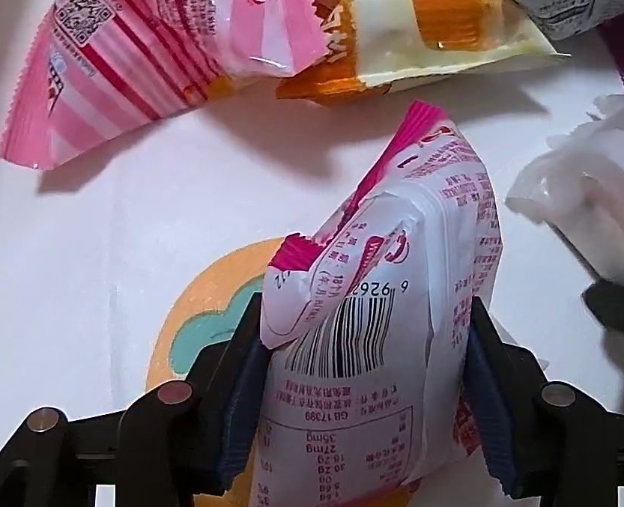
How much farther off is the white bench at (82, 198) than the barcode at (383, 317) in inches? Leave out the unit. 2.3
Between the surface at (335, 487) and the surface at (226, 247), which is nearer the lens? surface at (335, 487)
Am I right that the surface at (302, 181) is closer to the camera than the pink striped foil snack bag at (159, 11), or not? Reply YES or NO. NO.
